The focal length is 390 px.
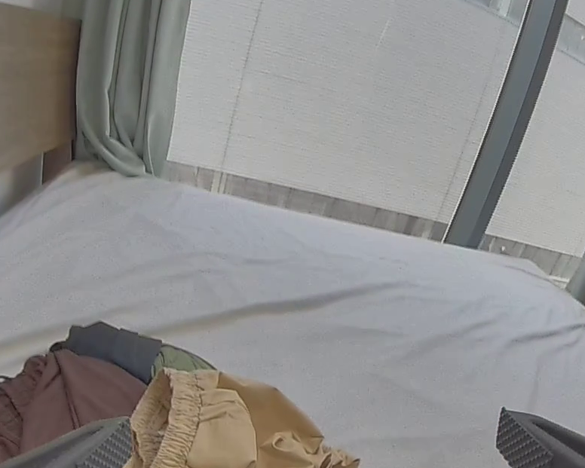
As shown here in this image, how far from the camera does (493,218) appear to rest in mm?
1584

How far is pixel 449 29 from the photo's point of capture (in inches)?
52.84

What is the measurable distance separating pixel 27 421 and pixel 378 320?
27.65 inches

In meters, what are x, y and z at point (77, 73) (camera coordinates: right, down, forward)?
(-0.658, -0.485, 1.051)

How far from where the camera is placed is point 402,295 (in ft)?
3.332

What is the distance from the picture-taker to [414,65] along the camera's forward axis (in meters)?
1.388

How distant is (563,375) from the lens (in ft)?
2.690

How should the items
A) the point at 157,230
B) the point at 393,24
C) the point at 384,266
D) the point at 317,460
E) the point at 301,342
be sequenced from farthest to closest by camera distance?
the point at 393,24, the point at 384,266, the point at 157,230, the point at 301,342, the point at 317,460

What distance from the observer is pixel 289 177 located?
1.502 metres

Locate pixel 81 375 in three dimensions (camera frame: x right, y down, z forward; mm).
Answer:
(-264, 177, 440)

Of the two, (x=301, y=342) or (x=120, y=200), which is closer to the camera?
(x=301, y=342)

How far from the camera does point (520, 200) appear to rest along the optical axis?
156.7cm

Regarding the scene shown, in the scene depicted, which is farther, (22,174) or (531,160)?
(531,160)

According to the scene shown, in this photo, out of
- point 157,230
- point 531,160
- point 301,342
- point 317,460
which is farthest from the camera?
point 531,160

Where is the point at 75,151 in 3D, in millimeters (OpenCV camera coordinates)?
(-732, -273, 1203)

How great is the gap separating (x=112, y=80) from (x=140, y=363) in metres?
0.948

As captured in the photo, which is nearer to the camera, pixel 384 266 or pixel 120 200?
pixel 120 200

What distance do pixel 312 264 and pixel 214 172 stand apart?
2.026 feet

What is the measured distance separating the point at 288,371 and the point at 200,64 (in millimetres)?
1087

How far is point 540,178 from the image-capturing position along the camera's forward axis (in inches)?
60.58

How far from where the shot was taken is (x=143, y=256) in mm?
841

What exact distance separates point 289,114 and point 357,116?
26.5 cm

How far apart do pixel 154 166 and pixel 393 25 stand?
101.6 centimetres
